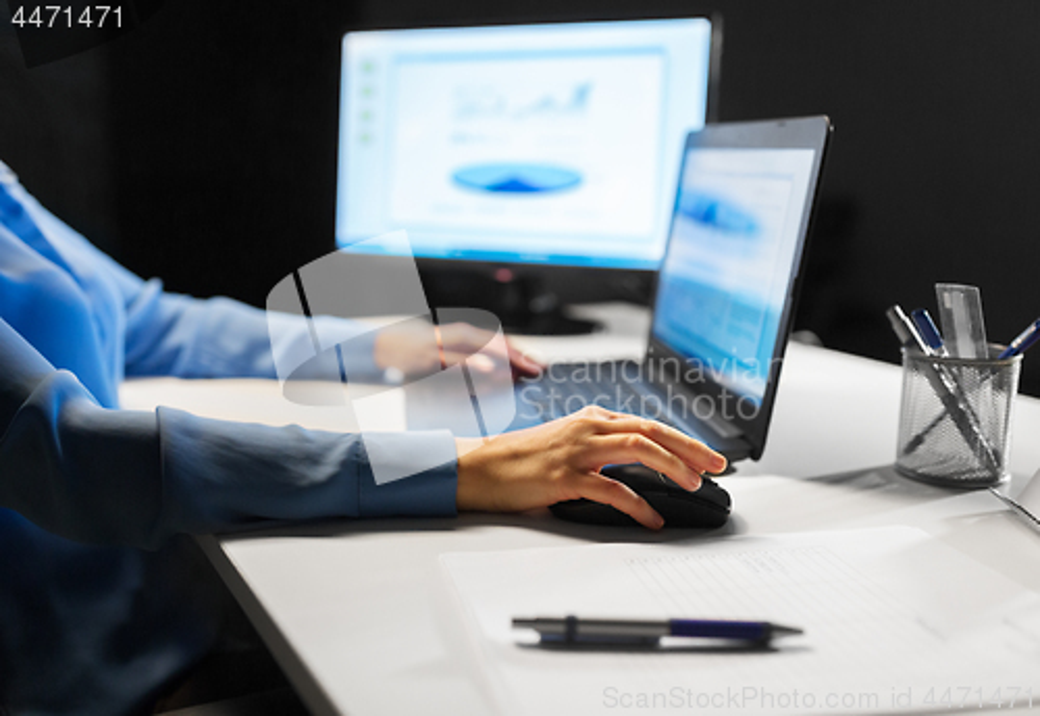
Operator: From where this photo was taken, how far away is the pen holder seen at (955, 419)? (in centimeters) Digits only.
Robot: 88
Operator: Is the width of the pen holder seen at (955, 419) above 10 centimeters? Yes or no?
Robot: no
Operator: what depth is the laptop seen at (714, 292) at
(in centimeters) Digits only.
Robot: 103
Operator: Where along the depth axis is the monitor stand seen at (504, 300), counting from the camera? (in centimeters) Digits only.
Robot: 155
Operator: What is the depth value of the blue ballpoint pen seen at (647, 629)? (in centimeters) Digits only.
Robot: 66
